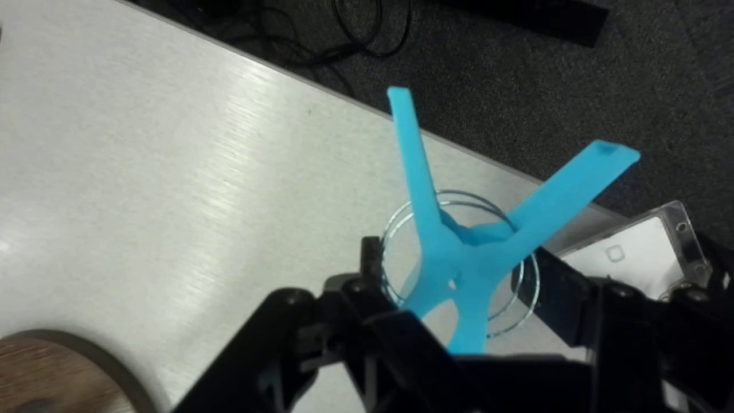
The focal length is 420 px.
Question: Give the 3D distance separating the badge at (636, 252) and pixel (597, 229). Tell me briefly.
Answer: Around 2.2 cm, point to point.

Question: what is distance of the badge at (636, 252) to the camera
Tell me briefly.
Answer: I'd say 21.3 cm.

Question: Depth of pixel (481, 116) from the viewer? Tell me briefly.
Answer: 95.1 cm, roughly.

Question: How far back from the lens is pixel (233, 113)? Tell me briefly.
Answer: Roughly 25.9 cm from the viewpoint.

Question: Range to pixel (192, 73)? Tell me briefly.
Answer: It's roughly 25.9 cm from the lens.

